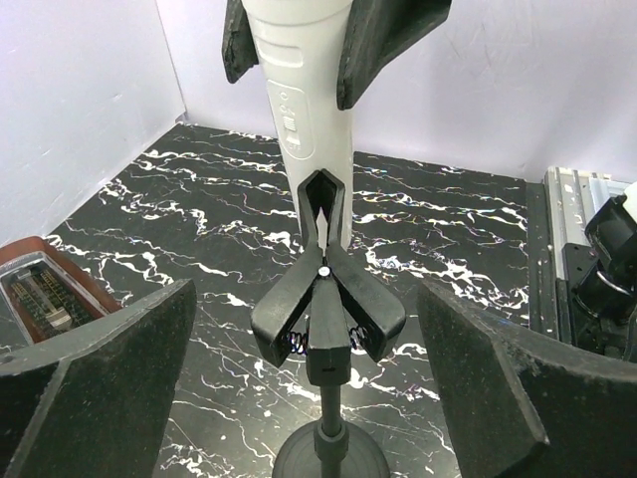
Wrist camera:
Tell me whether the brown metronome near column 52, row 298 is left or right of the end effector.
left
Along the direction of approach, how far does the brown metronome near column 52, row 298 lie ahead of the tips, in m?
0.089
